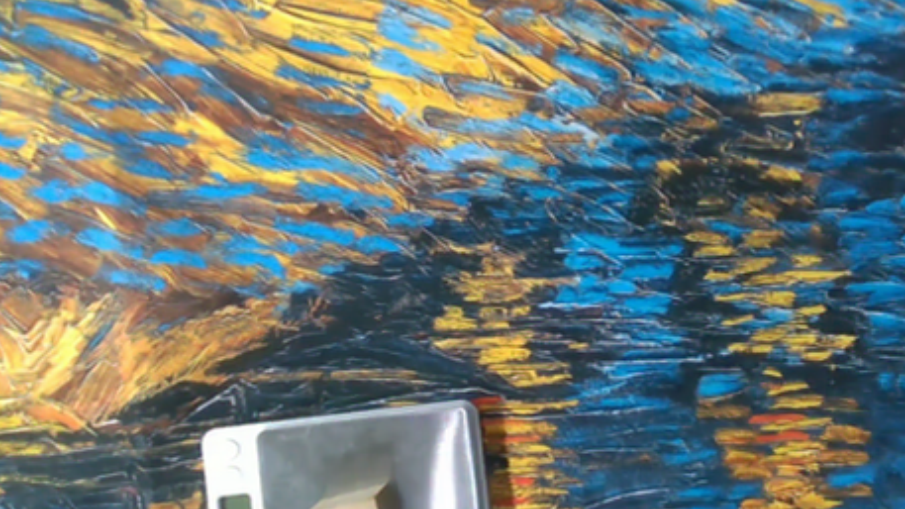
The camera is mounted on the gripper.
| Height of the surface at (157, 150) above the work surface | 0 centimeters |
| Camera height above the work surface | 41 centimeters |
